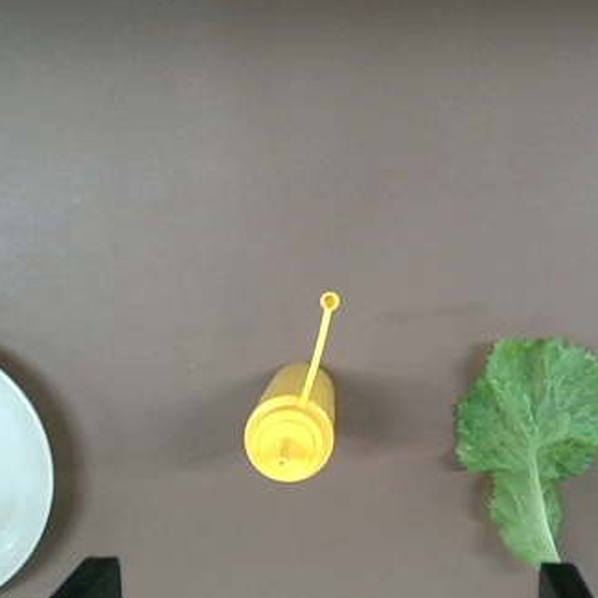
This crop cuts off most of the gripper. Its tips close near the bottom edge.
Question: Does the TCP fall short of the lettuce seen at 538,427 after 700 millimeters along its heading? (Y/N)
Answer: N

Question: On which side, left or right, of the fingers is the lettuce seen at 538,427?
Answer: Easy: right.

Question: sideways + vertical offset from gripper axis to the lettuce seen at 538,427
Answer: Shift 124 millimeters to the right and 57 millimeters down.

